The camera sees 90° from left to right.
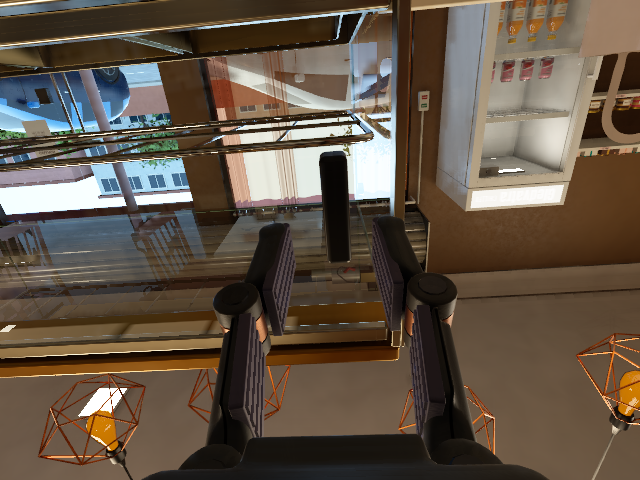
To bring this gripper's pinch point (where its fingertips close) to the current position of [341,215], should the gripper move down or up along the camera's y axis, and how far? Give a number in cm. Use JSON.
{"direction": "up", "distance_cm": 2.2}

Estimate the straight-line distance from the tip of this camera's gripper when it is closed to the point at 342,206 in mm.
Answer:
39

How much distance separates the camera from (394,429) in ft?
6.098

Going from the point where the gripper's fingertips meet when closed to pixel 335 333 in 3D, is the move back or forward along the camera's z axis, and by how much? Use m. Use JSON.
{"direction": "forward", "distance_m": 0.084}

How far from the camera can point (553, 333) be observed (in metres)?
2.433

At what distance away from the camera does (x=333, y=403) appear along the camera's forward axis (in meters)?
2.045

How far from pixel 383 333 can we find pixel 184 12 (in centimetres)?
21.1

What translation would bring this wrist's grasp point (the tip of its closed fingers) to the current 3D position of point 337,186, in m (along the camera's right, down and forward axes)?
(0.003, -0.036, 0.024)

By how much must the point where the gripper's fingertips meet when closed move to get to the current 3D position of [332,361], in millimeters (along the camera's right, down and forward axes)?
(3, 77, 90)

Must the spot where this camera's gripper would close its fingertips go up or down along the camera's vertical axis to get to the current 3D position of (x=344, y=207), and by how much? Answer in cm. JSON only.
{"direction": "up", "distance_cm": 2.6}

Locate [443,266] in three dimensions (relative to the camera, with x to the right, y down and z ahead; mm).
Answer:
(1126, 242, 2915)

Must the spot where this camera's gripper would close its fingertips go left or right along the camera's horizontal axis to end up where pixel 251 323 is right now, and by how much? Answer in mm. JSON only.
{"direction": "left", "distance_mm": 26}

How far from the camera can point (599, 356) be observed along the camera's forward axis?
220.7 centimetres

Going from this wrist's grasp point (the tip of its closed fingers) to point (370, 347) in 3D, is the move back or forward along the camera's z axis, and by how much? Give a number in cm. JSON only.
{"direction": "forward", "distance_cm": 8.6}

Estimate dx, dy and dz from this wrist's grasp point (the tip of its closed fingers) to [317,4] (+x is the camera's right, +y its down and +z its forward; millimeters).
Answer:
(-7, -113, 5)

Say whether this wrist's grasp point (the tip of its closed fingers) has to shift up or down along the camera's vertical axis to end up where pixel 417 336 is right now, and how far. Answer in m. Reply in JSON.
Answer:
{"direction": "down", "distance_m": 0.017}

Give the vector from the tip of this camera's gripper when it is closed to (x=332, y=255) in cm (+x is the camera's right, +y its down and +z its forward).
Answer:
(0.1, 0.0, 4.0)

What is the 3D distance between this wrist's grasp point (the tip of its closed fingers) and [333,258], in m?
0.041
